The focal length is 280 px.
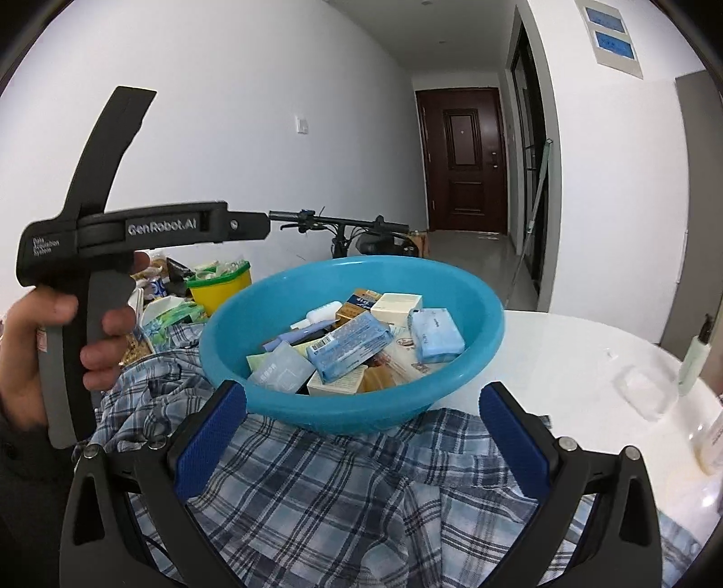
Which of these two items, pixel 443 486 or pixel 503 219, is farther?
pixel 503 219

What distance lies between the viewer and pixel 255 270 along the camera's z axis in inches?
42.07

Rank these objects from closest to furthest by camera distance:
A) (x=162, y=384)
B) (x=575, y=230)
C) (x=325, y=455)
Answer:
(x=325, y=455) → (x=162, y=384) → (x=575, y=230)

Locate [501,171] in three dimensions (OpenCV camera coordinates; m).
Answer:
(2.029, -1.876, 3.256)

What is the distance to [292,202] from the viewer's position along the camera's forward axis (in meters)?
1.24

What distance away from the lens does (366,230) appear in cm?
90.9

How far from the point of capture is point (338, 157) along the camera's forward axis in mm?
1549

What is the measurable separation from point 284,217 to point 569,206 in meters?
1.33

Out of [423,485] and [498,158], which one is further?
[498,158]

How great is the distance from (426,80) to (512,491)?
14.754ft

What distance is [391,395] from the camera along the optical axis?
17.4 cm

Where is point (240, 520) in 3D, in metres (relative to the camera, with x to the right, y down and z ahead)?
(-0.104, 0.190, 0.171)

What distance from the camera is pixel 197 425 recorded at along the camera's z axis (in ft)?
0.23

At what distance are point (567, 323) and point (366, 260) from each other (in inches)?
14.74

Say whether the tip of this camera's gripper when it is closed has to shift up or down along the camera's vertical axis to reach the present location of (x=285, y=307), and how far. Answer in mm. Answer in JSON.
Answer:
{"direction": "up", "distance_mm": 30}

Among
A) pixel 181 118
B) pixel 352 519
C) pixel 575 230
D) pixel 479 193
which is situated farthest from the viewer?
pixel 479 193

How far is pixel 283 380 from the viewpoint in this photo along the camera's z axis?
26.4 centimetres

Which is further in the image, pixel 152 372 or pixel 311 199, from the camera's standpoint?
pixel 311 199

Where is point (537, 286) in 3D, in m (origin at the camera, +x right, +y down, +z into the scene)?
(1.582, -0.155, 2.098)

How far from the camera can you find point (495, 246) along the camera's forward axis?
328.9 cm

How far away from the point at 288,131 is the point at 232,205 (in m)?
0.52

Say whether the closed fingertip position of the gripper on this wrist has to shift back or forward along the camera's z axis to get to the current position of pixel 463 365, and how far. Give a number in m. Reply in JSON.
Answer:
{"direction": "forward", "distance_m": 0.061}

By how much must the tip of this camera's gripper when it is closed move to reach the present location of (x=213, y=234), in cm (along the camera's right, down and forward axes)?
(-7.9, -7.4, 0.1)

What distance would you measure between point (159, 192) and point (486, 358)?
0.90 metres

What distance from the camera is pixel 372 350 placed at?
0.26 m

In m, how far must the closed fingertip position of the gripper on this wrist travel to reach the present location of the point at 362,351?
0.13

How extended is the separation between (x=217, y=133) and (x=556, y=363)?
114.3cm
